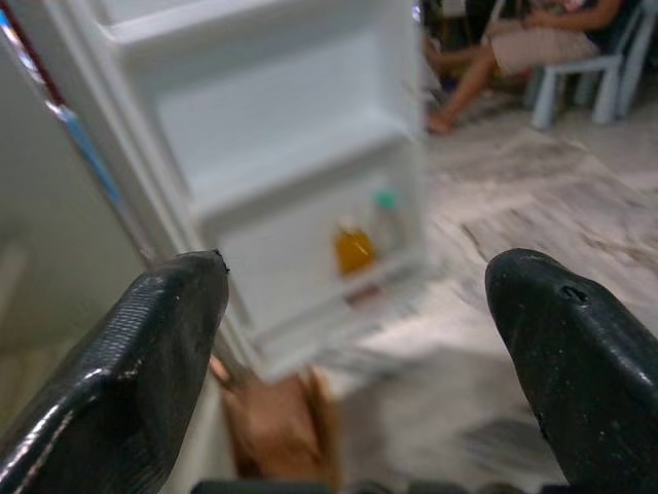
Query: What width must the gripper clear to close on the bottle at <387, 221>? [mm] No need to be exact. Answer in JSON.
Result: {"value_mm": 53}
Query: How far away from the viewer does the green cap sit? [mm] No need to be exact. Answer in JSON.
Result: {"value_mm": 677}
